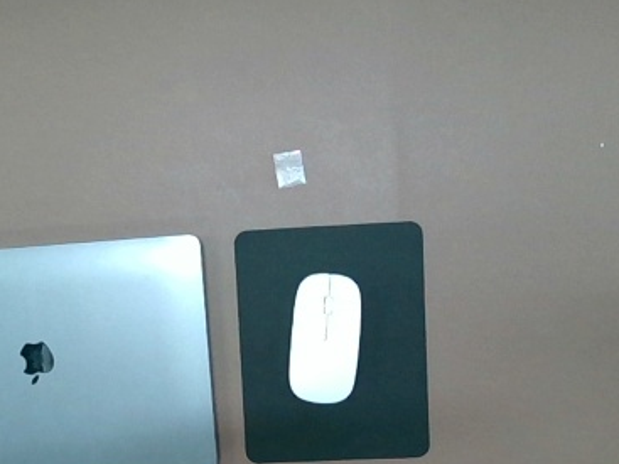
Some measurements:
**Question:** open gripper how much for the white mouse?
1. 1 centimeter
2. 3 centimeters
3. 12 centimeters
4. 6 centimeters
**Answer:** 4

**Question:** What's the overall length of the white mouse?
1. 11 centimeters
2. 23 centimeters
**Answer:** 1

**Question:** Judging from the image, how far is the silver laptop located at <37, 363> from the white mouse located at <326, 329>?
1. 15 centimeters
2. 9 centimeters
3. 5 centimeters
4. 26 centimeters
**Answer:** 4

